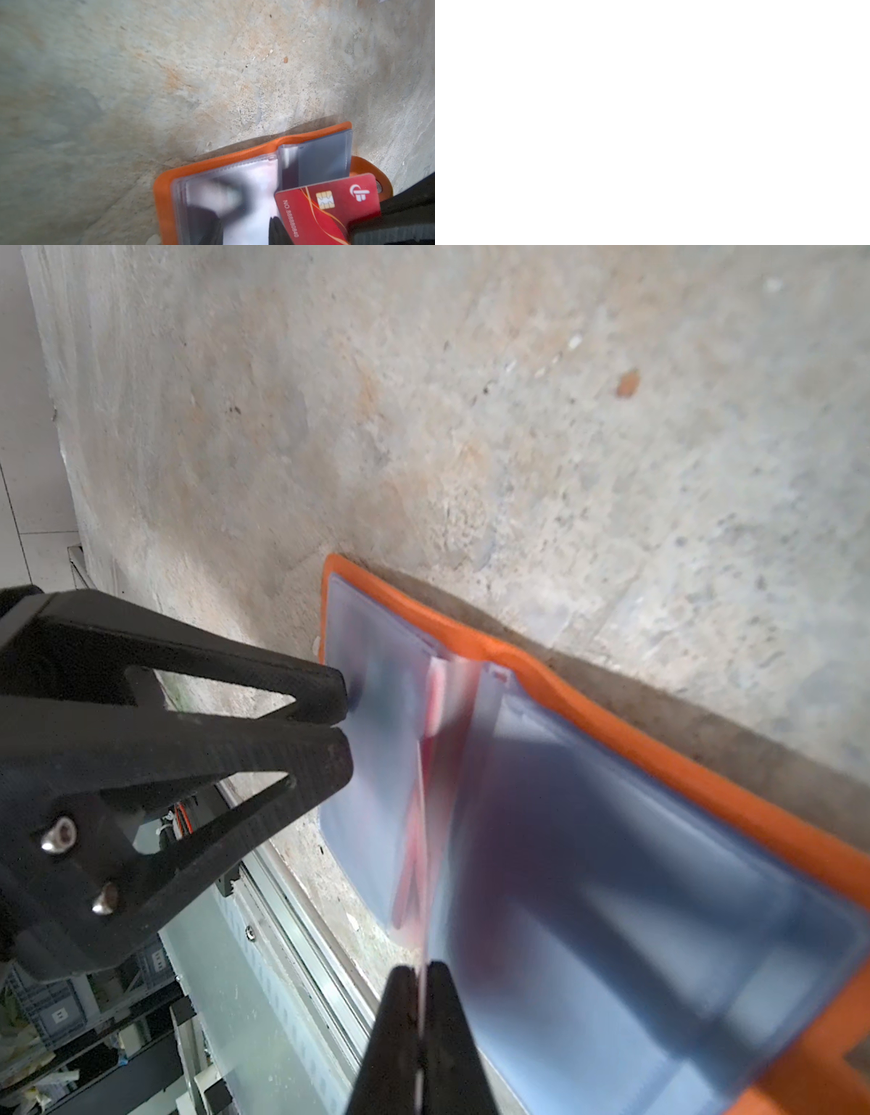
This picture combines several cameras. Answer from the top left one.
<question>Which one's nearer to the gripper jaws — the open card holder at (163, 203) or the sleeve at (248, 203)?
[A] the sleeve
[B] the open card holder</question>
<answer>[A] the sleeve</answer>
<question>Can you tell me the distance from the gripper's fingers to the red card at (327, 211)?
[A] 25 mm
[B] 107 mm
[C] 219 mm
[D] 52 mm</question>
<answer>[D] 52 mm</answer>
